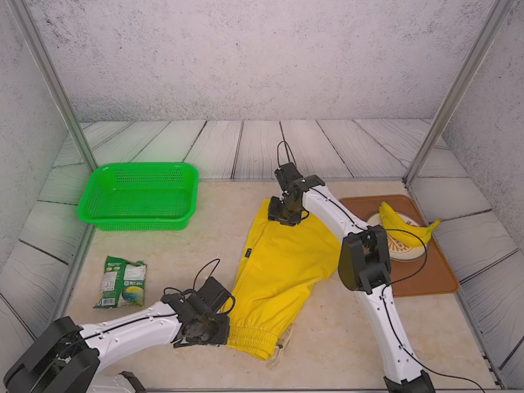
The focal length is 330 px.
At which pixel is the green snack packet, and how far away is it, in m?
(123, 282), 0.937 m
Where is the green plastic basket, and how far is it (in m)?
(114, 196), 1.180 m
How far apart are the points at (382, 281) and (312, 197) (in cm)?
23.7
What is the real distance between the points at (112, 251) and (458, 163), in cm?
110.9
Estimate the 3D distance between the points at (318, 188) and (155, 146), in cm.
62.9
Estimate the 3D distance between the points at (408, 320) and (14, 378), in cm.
90.0
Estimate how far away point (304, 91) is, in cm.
100.2
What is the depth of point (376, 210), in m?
1.098
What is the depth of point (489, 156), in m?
0.881
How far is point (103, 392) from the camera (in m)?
0.538
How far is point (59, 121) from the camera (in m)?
1.025
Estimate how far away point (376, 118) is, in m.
1.079
